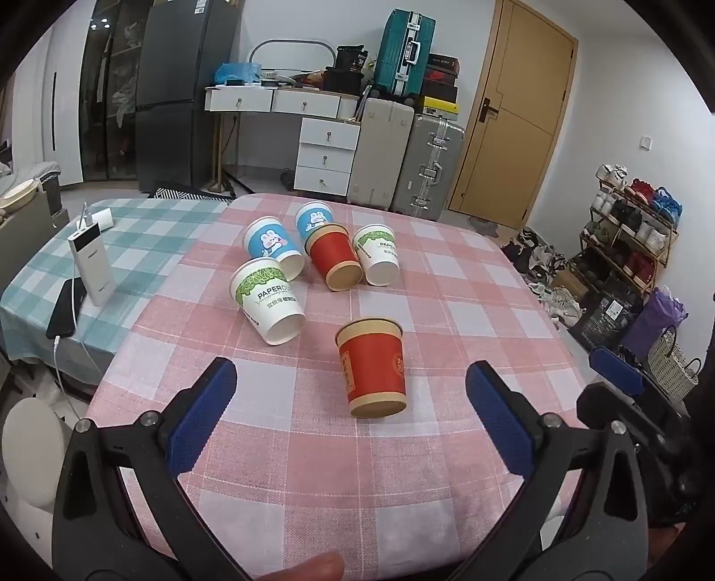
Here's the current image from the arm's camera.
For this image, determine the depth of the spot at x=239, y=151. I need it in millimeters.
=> 1937
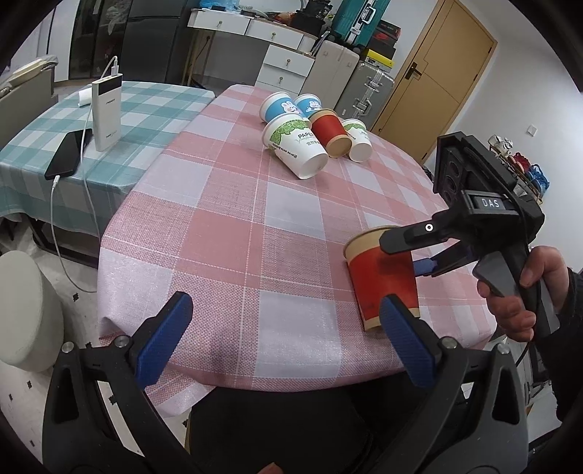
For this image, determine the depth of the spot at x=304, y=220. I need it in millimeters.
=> 265
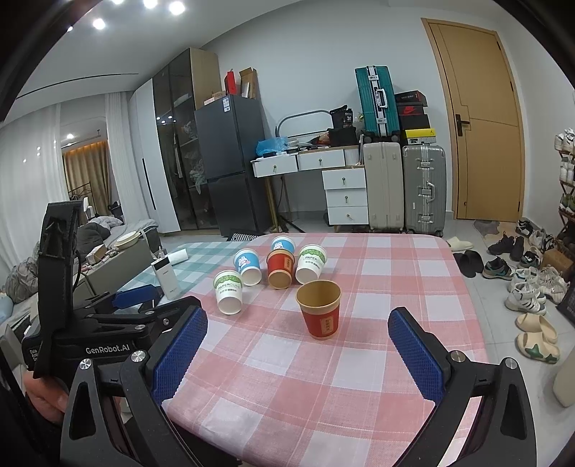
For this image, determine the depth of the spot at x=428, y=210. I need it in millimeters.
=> 1498
